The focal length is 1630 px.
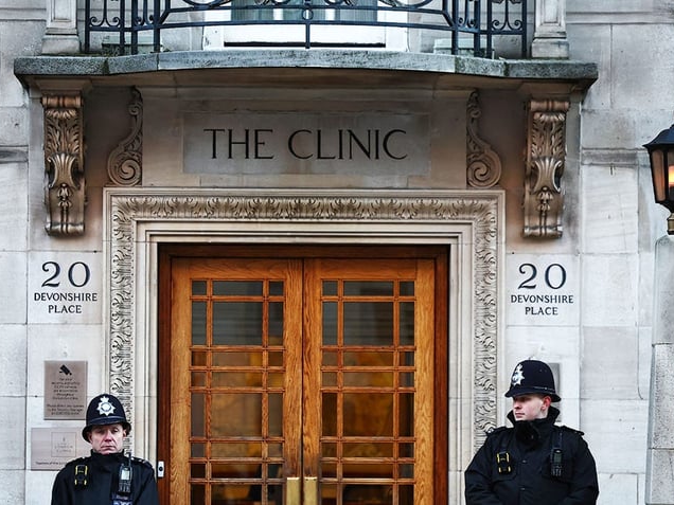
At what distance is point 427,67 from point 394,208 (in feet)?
4.44

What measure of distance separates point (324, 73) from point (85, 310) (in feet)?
8.42

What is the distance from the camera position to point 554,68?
11.8m

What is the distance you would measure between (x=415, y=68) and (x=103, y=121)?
2.52 metres

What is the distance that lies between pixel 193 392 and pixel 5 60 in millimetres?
2926

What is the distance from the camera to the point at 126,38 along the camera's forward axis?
40.8 feet

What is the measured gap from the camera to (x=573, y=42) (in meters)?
12.5

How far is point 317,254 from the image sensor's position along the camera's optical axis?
41.6ft

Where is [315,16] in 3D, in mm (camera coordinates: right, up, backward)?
(-170, 1854, -12804)

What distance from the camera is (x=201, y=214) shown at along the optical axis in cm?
1240

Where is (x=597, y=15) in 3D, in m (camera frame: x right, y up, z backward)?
(1.98, 1.81, -12.46)

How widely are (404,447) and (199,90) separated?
3.19 m

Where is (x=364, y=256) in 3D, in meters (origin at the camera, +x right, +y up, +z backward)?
(0.21, -0.03, -12.72)

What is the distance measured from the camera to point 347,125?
12426 millimetres

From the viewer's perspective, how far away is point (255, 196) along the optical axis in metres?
12.4

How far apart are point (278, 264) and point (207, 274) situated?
560 millimetres

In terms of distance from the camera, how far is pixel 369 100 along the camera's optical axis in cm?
1241

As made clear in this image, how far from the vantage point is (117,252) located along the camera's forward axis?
12344 millimetres
